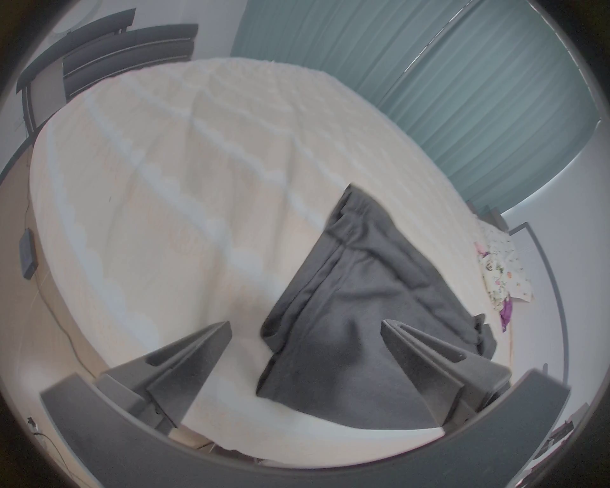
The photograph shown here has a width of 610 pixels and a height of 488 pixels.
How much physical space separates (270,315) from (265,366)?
0.109 ft

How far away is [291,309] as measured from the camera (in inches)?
4.20

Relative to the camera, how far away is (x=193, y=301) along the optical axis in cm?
8.5

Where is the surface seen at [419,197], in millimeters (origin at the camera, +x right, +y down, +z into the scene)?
(273, -111, 334)

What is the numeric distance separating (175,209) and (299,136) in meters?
0.184

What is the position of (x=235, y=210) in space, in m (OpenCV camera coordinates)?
(-0.053, -0.026, 0.122)

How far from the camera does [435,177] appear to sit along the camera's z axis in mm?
608

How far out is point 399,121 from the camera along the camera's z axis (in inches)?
42.13

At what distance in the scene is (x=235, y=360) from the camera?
0.082m

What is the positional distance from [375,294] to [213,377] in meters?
0.137

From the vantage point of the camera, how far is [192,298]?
86 millimetres

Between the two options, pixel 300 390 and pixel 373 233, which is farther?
pixel 373 233

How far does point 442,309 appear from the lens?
174mm

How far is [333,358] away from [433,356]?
68mm

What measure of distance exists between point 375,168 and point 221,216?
0.276 meters

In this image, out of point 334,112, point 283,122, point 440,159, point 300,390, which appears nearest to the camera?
point 300,390

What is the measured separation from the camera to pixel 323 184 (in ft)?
0.601

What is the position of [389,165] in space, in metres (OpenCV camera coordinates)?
(0.192, -0.178, 0.323)

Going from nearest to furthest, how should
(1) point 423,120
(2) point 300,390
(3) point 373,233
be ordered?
(2) point 300,390 → (3) point 373,233 → (1) point 423,120

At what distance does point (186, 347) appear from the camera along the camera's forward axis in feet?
0.184

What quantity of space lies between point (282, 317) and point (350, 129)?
0.395 metres

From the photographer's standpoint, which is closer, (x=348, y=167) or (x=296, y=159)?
(x=296, y=159)

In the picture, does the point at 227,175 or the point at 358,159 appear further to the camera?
the point at 358,159
